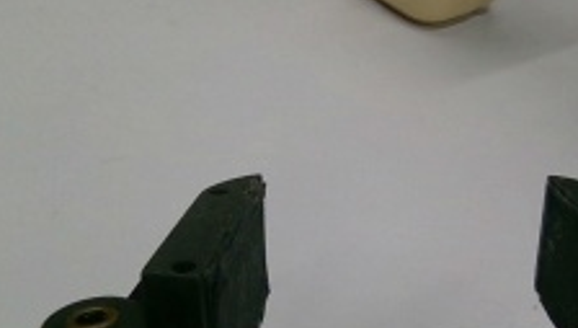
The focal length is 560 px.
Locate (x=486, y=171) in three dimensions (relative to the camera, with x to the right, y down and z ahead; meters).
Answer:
(0.090, 0.003, 0.248)

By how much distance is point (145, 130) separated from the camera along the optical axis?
24.7 centimetres

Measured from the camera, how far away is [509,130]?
0.275 metres

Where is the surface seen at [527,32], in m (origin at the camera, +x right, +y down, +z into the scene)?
(0.157, -0.087, 0.360)

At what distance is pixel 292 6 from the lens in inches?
13.62

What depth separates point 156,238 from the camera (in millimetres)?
202

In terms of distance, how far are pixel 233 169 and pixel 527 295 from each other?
0.126m

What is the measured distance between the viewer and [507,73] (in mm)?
317

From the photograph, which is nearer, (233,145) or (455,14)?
(233,145)

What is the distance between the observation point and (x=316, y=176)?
0.769 ft

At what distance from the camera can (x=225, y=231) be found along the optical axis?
88mm

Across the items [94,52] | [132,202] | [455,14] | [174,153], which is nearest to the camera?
[132,202]

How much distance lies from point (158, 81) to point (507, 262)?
17.5 centimetres

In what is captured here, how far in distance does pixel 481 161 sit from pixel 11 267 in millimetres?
192

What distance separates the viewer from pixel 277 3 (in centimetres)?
34.7

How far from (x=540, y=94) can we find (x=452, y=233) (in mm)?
135

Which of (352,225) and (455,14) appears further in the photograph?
(455,14)

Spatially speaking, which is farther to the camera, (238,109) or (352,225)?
(238,109)

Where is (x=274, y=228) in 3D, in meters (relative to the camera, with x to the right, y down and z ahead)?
(-0.005, 0.024, 0.211)

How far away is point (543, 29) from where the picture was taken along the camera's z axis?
0.367 meters

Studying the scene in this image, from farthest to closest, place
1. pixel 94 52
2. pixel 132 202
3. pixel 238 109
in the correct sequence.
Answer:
pixel 94 52, pixel 238 109, pixel 132 202

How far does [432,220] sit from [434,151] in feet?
0.153
